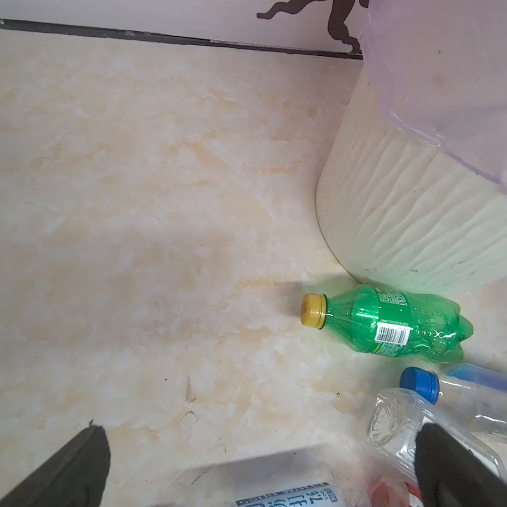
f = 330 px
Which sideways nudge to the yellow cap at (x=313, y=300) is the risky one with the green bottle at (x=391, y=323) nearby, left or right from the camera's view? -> Right
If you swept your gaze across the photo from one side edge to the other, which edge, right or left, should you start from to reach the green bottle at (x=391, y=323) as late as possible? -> Left
